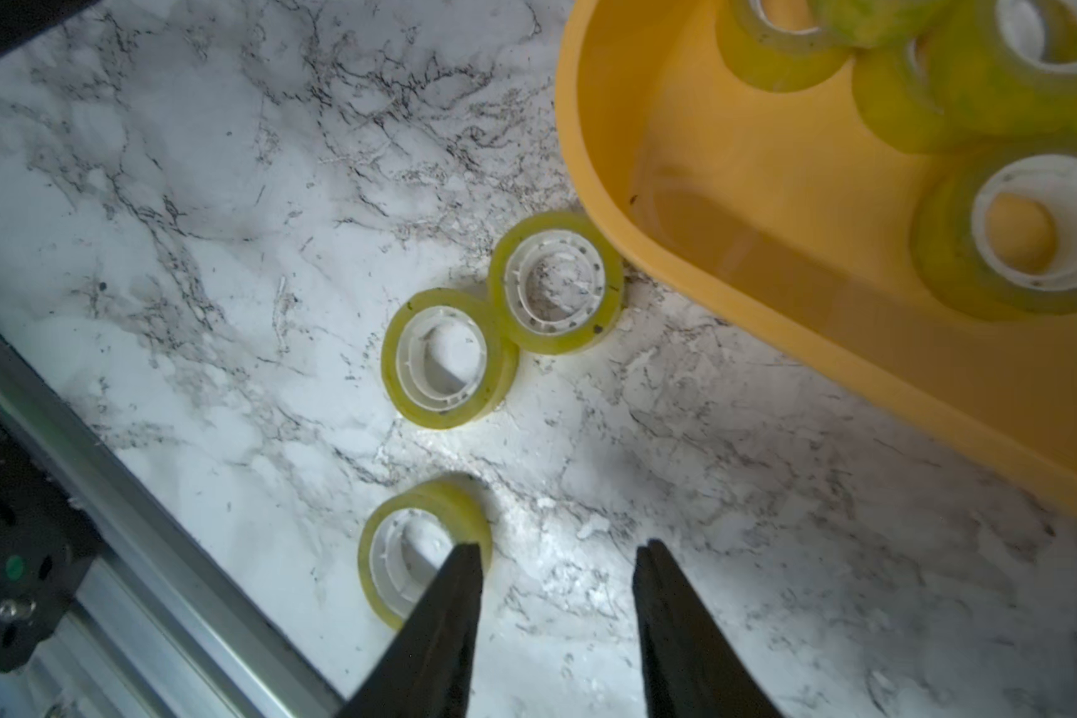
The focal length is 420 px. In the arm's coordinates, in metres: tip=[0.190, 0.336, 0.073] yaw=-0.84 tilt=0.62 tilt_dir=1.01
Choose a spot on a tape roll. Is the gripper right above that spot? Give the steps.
Tape roll: pixel (441, 398)
Going straight down, the gripper lands at: (595, 505)
Error right in the picture ≈ -0.055 m
Error up in the picture ≈ 0.036 m
Picture right, in the arm's axes = (cos(yaw), sin(yaw)) = (cos(-0.84), sin(-0.84)) = (0.667, -0.745)
Picture up, in the arm's axes = (-sin(yaw), cos(yaw)) = (0.745, 0.667)
Move = error right × picture right + error up × picture up = -0.055 × (0.667, -0.745) + 0.036 × (0.745, 0.667) = (-0.010, 0.065) m
Goal = tip + move = (0.190, 0.336) + (-0.010, 0.065) = (0.180, 0.401) m
Distance to move = √((-0.010)² + 0.065²) = 0.066 m
Lined up (within 0.02 m)? 0.066 ≥ 0.02, so no
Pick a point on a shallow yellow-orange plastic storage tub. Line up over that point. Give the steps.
Shallow yellow-orange plastic storage tub: pixel (745, 189)
Going straight down, the gripper lands at: (595, 505)
Error right in the picture ≈ 0.056 m
Error up in the picture ≈ 0.106 m
Picture right, in the arm's axes = (cos(yaw), sin(yaw)) = (cos(-0.84), sin(-0.84)) = (0.667, -0.745)
Picture up, in the arm's axes = (-sin(yaw), cos(yaw)) = (0.745, 0.667)
Move = error right × picture right + error up × picture up = 0.056 × (0.667, -0.745) + 0.106 × (0.745, 0.667) = (0.116, 0.029) m
Goal = tip + move = (0.190, 0.336) + (0.116, 0.029) = (0.306, 0.365) m
Distance to move = √(0.116² + 0.029²) = 0.120 m
Lined up before moving (within 0.02 m)? 0.120 ≥ 0.02, so no
